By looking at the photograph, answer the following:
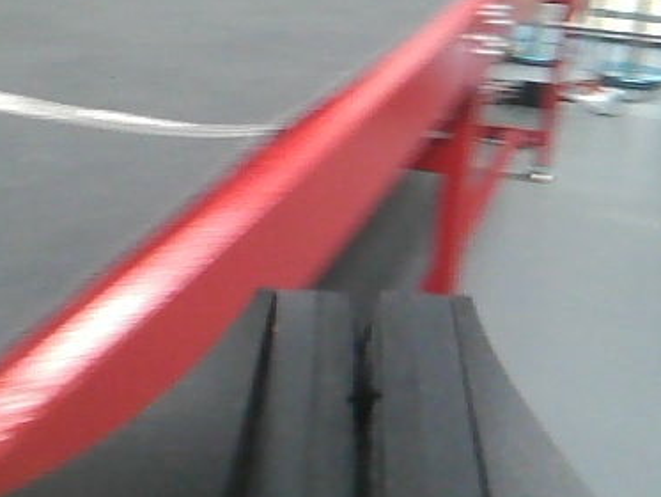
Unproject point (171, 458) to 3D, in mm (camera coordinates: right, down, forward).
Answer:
(-15, 19, 83)

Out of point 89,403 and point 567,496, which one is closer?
point 567,496

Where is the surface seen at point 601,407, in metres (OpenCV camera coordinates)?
(0.507, 0.294, 1.668)

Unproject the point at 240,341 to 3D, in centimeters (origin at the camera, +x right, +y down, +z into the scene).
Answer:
(-1.1, 1.1, 10.9)

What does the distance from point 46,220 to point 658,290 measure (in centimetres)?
184.9

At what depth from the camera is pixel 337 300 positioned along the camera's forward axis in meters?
0.119

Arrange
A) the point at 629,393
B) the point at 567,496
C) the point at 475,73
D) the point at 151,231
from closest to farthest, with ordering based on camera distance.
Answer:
the point at 567,496
the point at 151,231
the point at 475,73
the point at 629,393

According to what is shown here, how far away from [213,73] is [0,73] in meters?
0.172

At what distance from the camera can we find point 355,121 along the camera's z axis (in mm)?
666

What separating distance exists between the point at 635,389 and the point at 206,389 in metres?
1.745

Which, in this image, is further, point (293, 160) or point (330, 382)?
point (293, 160)

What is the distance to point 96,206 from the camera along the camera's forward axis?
19.16 inches

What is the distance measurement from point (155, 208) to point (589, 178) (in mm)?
2355

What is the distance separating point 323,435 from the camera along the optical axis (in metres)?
0.094

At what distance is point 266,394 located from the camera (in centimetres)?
10.0

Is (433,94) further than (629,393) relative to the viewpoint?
No

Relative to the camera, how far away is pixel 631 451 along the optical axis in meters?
1.559

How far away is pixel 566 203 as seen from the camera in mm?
2500

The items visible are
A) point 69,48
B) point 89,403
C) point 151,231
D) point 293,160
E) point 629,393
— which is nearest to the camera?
point 89,403

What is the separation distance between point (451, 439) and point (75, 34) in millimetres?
815

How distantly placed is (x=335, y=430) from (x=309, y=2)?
3.134 ft

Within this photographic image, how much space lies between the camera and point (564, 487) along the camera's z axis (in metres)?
0.085

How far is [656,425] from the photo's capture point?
1.623 metres
